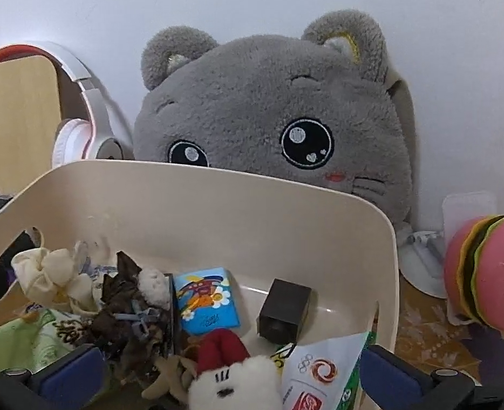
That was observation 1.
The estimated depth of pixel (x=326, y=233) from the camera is 301 mm.
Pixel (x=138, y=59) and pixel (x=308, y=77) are 178 mm apart.
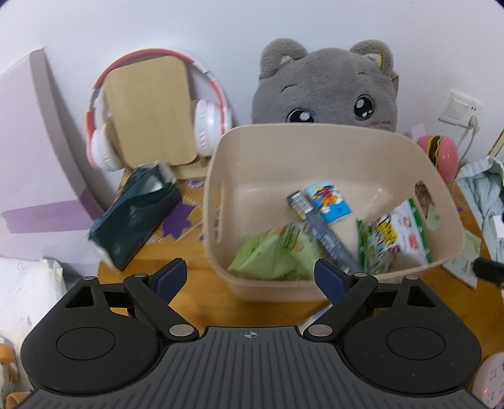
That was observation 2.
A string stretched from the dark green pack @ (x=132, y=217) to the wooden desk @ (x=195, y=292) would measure 135 mm.
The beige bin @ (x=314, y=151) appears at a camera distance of 328 mm.
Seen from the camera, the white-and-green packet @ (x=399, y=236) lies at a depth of 259 mm.
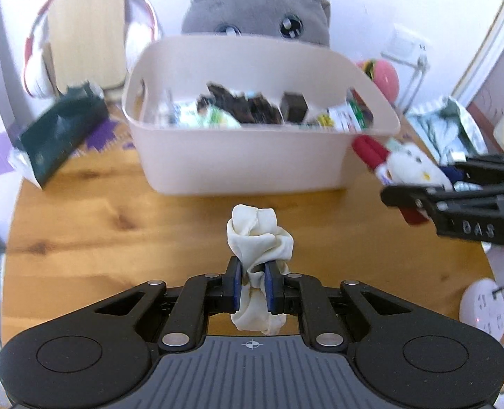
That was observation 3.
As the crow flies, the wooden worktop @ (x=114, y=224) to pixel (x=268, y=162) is 186 mm.
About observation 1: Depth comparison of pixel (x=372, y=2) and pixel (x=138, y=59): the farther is pixel (x=138, y=59).
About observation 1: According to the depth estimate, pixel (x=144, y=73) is 354 mm from the camera.
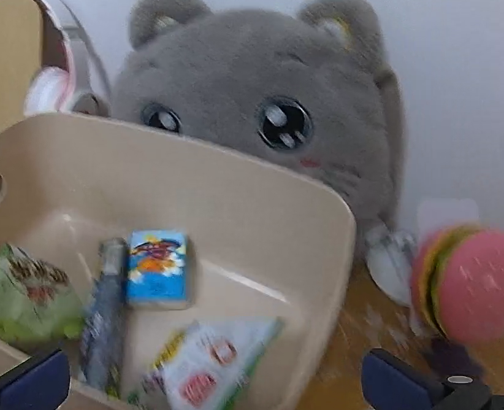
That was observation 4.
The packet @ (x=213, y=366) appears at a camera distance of 253 mm.
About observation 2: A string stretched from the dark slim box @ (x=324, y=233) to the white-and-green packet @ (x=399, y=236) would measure 104 mm.
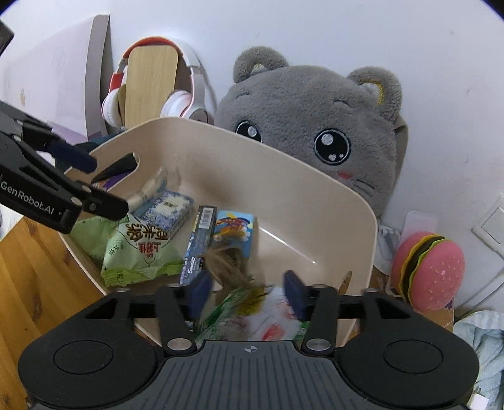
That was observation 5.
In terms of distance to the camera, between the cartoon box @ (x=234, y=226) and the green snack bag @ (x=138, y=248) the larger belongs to the cartoon box.
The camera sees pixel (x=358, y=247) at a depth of 204 mm.
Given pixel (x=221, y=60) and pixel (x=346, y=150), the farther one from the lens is pixel (x=221, y=60).
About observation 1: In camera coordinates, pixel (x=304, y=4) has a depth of 319 mm.
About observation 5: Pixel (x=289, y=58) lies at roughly 253 mm from the camera.
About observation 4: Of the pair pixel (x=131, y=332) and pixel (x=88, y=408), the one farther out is pixel (x=131, y=332).
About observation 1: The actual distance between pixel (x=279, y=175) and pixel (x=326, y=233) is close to 68 mm.
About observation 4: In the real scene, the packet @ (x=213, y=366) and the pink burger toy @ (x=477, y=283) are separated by 188 mm, point to point.
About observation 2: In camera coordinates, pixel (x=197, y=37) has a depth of 260 mm.
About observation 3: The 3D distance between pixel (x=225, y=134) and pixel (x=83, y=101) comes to 248 mm.
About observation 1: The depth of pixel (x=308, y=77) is 315 mm.
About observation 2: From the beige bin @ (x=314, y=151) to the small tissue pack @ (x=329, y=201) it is 78 mm.
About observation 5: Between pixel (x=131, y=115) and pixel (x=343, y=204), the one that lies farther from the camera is pixel (x=131, y=115).
